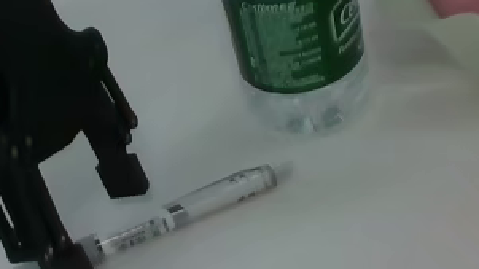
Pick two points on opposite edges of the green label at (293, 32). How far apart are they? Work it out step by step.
True size ≈ 5.6 cm
Endpoints: (236, 47), (359, 17)
Size in pixels = √((359 - 236)² + (47 - 17)²) = 127 px
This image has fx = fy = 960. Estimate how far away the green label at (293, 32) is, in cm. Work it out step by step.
Depth = focal length × true size / size in pixels = 960 × 5.6 / 127 = 42.3 cm
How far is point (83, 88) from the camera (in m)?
0.389
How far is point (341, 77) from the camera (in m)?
0.434
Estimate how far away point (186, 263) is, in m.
0.417
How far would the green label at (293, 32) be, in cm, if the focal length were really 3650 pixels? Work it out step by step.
Depth = focal length × true size / size in pixels = 3650 × 5.6 / 127 = 160.9 cm
